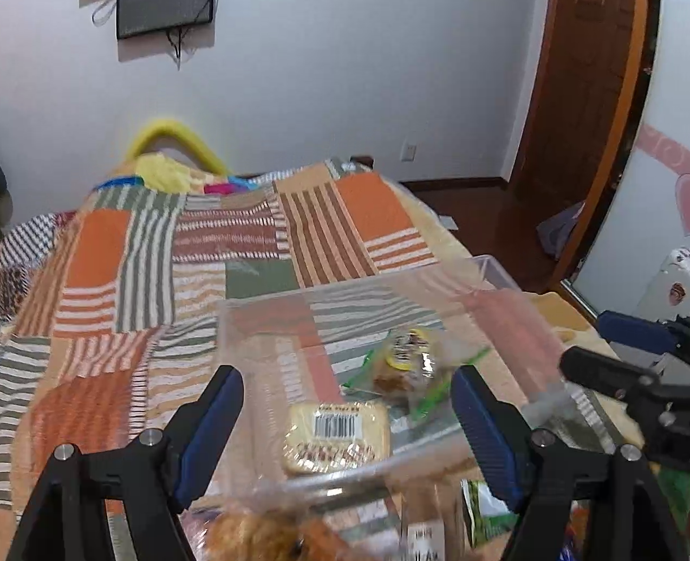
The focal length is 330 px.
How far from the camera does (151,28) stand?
0.816m

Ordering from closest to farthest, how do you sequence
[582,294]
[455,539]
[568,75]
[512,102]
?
[455,539] → [582,294] → [568,75] → [512,102]

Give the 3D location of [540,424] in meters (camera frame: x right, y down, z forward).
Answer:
(0.169, 0.124, 0.233)

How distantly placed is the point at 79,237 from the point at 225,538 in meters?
0.588

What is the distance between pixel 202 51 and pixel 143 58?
0.252 m

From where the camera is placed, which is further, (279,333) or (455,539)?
(279,333)

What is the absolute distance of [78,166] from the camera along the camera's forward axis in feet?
3.463

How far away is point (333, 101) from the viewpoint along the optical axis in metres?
1.404

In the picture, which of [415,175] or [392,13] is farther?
[415,175]

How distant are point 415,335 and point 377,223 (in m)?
0.358

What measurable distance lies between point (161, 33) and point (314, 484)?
149.3cm

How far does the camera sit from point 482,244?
1573 mm

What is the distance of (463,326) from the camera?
327mm

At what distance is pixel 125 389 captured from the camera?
0.280 metres

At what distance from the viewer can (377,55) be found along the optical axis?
1316mm

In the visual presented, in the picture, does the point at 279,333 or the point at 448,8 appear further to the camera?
the point at 448,8

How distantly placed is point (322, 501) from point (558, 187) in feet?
6.961

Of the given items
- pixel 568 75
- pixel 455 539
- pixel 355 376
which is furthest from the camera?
pixel 568 75

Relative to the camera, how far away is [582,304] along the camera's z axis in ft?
3.705

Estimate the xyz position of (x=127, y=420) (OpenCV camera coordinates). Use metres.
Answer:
(-0.210, 0.135, 0.250)

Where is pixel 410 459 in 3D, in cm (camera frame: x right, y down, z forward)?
(3.7, 10.1, 16.6)

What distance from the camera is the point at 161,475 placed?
0.200 feet

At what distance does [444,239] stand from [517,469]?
0.535 m
